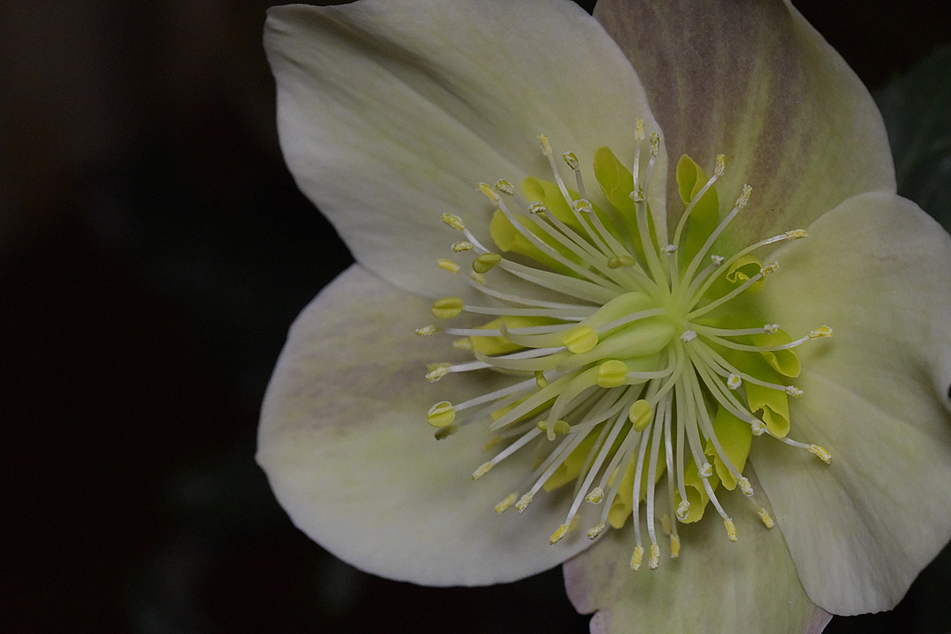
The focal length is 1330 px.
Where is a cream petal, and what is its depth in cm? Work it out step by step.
Pixel: (391, 451)
Endpoints: (295, 322), (498, 582)
Apparent size = √((498 − 295)² + (582 − 322)²) = 330 px
True size ≈ 1.9 cm
Depth = focal length × true size ÷ apparent size = 1330 × 1.9 ÷ 330 = 7.7 cm
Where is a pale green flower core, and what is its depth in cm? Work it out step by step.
Pixel: (622, 345)
Endpoints: (542, 136), (732, 539)
Apparent size = √((732 − 542)² + (539 − 136)²) = 446 px
True size ≈ 2.5 cm
Depth = focal length × true size ÷ apparent size = 1330 × 2.5 ÷ 446 = 7.5 cm
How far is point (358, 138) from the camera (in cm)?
7.6
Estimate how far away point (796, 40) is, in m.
0.066
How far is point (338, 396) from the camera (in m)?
0.079
